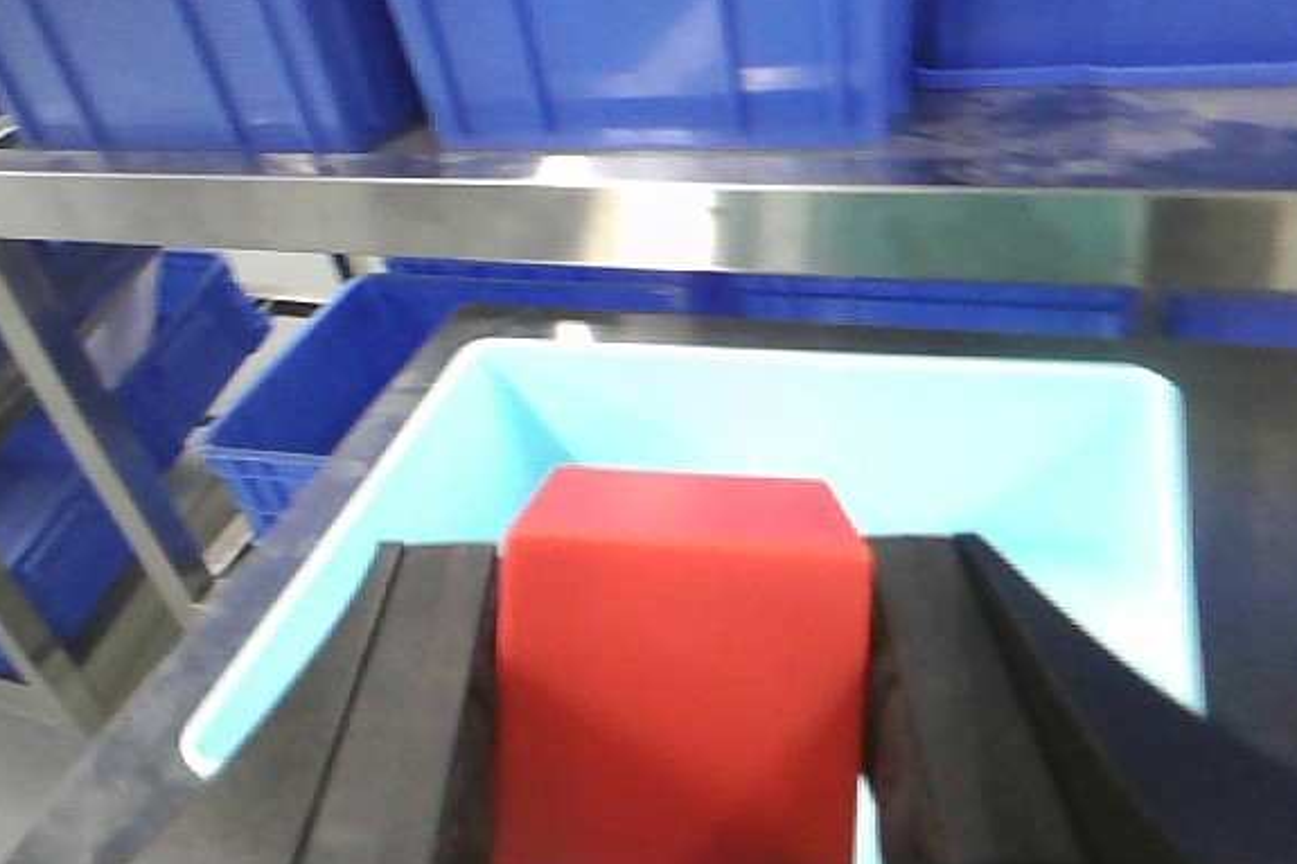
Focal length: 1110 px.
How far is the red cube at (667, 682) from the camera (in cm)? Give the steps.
Actual size ≈ 3.4 cm
Edge pixels: (498, 676), (865, 690)
Size in the image = √((865 - 498)² + (690 - 676)²) = 367 px
Depth = focal length × actual size / size in the image = 1110 × 3.4 / 367 = 10.3 cm
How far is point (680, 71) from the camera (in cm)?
68.7
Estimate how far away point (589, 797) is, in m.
0.10
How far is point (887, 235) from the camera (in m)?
0.62
